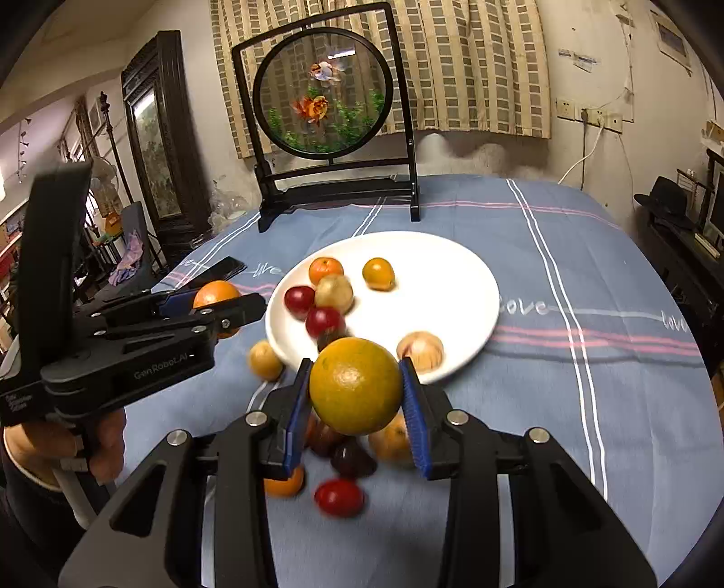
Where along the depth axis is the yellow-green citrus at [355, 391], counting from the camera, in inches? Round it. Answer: 4 inches
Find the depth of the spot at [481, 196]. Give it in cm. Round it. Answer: 52 centimetres
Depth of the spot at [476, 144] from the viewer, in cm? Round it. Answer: 94 centimetres
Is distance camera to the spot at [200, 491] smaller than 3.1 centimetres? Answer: No
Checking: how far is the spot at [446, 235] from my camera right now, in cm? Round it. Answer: 43 centimetres
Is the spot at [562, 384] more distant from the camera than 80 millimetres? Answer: Yes
